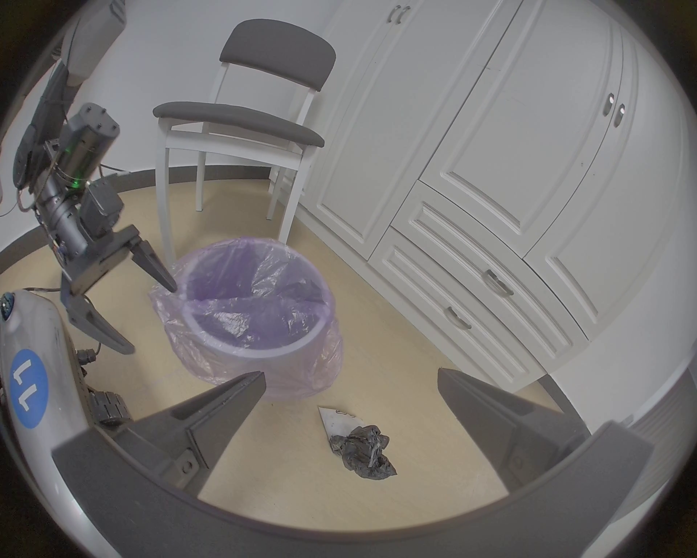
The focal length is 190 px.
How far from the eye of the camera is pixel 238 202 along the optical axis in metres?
0.836

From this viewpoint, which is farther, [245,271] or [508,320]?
[508,320]

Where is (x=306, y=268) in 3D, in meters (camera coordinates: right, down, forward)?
(-0.077, -0.020, 0.345)

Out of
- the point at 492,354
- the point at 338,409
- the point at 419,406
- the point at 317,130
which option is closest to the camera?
the point at 338,409

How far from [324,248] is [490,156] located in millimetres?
718

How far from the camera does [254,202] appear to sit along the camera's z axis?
2.948ft

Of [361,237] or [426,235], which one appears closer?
[426,235]

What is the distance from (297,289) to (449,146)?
58.3 cm

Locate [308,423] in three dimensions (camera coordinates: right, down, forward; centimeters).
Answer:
(-8.8, 31.3, 34.6)

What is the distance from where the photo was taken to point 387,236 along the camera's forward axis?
0.672 meters

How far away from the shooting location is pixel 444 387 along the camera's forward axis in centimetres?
8.1

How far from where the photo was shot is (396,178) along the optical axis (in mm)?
581

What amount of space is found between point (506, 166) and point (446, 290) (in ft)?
1.407

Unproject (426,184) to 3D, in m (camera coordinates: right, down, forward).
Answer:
(0.246, -0.300, 0.530)

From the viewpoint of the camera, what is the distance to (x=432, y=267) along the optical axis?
60.4 centimetres

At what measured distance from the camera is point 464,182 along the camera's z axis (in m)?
0.464

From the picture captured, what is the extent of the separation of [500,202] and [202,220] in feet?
3.466

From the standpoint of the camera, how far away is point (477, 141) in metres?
0.397

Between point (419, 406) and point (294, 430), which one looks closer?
point (294, 430)

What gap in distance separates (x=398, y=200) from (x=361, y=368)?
1.795 ft

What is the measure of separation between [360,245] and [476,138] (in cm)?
55.0

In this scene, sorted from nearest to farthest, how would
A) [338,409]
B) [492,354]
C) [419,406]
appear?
1. [338,409]
2. [419,406]
3. [492,354]

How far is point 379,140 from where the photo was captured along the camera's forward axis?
22.32 inches
